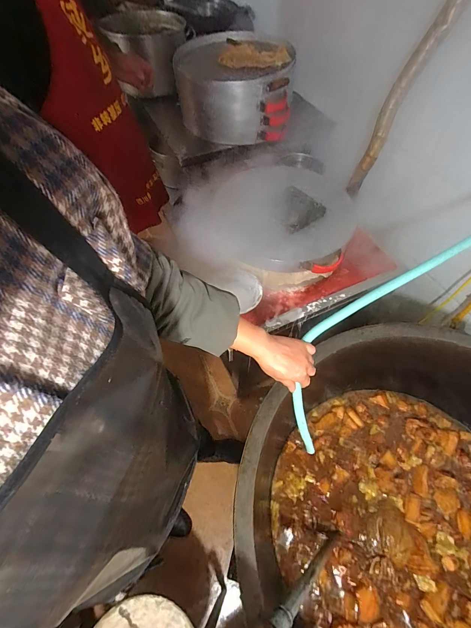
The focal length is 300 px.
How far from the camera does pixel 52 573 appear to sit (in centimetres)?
19.3

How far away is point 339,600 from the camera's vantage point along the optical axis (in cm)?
63.0

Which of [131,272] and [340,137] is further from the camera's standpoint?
[340,137]

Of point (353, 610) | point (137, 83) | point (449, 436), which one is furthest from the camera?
point (137, 83)

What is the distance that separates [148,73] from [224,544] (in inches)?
66.35

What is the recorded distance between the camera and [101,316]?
24.1cm

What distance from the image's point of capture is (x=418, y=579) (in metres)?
0.653

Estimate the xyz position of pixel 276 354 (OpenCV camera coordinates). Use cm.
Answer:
(7.0, 6.8, 50.4)

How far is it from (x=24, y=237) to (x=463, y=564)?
100.9 cm

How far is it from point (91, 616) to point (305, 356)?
1222mm

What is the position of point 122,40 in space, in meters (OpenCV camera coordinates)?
(-0.461, -1.111, 1.209)

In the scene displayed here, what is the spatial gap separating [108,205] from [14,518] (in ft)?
0.773

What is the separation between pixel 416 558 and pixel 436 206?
1.078 metres

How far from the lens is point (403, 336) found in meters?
0.723

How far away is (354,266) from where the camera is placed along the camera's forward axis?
97.9 centimetres

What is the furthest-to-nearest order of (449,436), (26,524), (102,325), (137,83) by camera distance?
(137,83) → (449,436) → (102,325) → (26,524)

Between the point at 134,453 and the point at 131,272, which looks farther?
the point at 131,272

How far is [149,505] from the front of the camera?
271 millimetres

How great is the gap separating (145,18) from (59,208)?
6.066 ft

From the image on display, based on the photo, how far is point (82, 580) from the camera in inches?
8.36

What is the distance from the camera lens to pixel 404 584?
2.114 ft

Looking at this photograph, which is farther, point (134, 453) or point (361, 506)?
point (361, 506)

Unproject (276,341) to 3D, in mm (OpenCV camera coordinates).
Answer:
(72, 48, 515)
